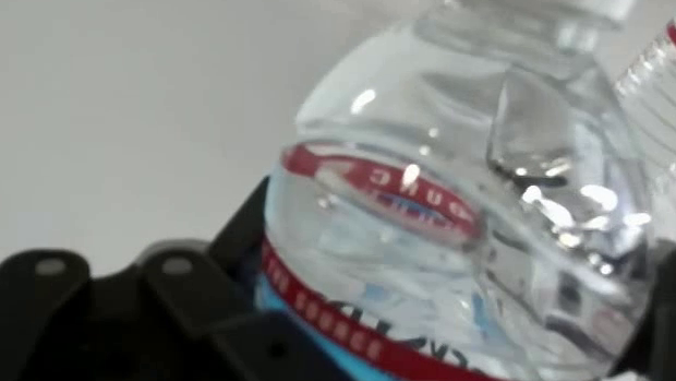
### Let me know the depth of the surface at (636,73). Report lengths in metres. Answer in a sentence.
The distance between the lens and the surface at (636,73) is 0.423 m.

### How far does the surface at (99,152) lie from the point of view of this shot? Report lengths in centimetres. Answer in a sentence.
Along the camera's viewing axis, the surface at (99,152) is 32.1 cm out.

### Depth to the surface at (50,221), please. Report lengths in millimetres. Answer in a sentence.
The depth of the surface at (50,221) is 289 mm.

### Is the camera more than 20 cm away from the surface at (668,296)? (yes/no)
No.

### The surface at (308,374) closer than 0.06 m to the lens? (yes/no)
No.

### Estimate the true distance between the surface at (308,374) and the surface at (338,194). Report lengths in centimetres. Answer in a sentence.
The distance separating the surface at (308,374) and the surface at (338,194) is roughly 5.7 cm.

